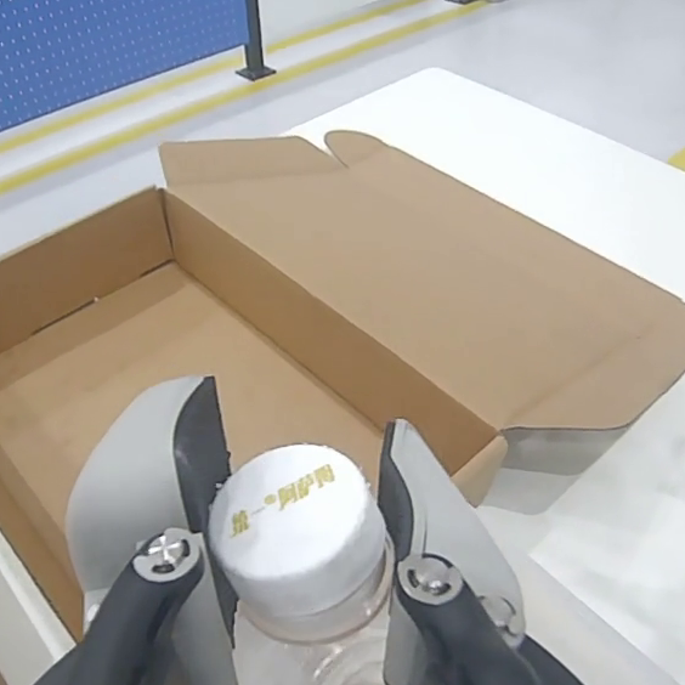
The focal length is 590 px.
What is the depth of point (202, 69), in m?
2.525
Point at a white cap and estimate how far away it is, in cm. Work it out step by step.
Position in the image: (299, 537)
Opposite edges: (250, 460), (359, 625)
Span in pixels = √((359 - 250)² + (625 - 460)²) = 198 px
Physical span ≈ 4.0 cm
Depth = focal length · physical span / span in pixels = 590 · 4.0 / 198 = 11.9 cm
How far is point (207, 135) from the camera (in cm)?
222.4
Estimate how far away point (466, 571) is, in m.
0.099
